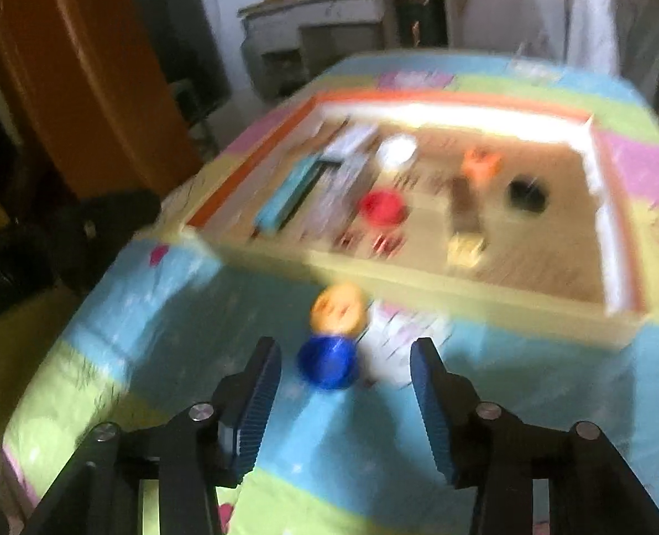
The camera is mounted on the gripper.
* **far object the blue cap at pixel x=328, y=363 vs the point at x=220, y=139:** the point at x=220, y=139
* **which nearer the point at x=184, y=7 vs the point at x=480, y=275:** the point at x=480, y=275
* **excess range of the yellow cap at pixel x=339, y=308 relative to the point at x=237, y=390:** 9.4 centimetres
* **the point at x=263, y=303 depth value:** 21.4 centimetres
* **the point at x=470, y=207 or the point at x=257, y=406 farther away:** the point at x=470, y=207
